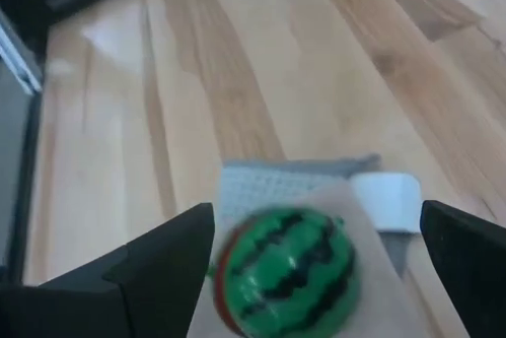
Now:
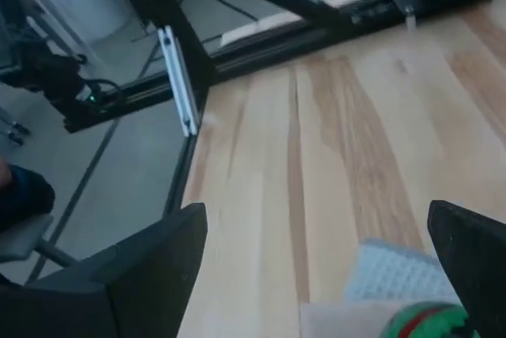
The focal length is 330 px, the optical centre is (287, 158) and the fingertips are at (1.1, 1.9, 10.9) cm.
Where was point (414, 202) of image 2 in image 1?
[273, 114]
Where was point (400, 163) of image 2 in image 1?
[258, 78]
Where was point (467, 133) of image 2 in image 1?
[322, 28]
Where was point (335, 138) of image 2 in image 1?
[192, 60]
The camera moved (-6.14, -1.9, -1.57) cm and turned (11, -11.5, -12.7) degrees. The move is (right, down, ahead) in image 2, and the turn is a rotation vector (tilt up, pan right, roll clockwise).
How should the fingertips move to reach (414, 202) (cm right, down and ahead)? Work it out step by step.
In image 1: (273, 114)
Lens distortion: small
With the camera's turn undone = (273, 114) rotated by (-11, 11.5, 12.7) degrees = (342, 183)
Shift in x = 342 - 414 = -72 px
Pixels from centre = 342 - 287 = 55 px
Depth = (focal length × move right - pixels from centre × move ahead) / shift = (330 × (-6.14) - 55 × (-1.57)) / (-72) = (-2026.2 - (-86.35)) / (-72) = -1939.85 / (-72) = 26.9 cm
Right of the camera = (x - centre x) × depth / focal length = (414 - 287) × 26.9 / 330 = 10.4 cm
Down from the camera = (y - centre y) × depth / focal length = (202 - 158) × 26.9 / 330 = 3.6 cm
Offset = (right, down, depth) - fingertips = (10.4, 3.6, 26.9) - (1.1, 1.9, 10.9) = (9.3, 1.7, 16.0) cm
Would closing now pinch that exact spot? no
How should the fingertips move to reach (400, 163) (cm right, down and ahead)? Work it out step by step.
In image 1: (258, 78)
Lens distortion: small
With the camera's turn undone = (258, 78) rotated by (-11, 11.5, 12.7) degrees = (335, 145)
Shift in x = 335 - 400 = -65 px
Pixels from centre = 335 - 287 = 48 px
Depth = (focal length × move right - pixels from centre × move ahead) / shift = (330 × (-6.14) - 48 × (-1.57)) / (-65) = (-2026.2 - (-75.36)) / (-65) = -1950.84 / (-65) = 30.0 cm
Right of the camera = (x - centre x) × depth / focal length = (400 - 287) × 30.0 / 330 = 10.3 cm
Down from the camera = (y - centre y) × depth / focal length = (163 - 158) × 30.0 / 330 = 0.5 cm
Offset = (right, down, depth) - fingertips = (10.3, 0.5, 30.0) - (1.1, 1.9, 10.9) = (9.2, -1.4, 19.1) cm
Would closing now pinch that exact spot? no
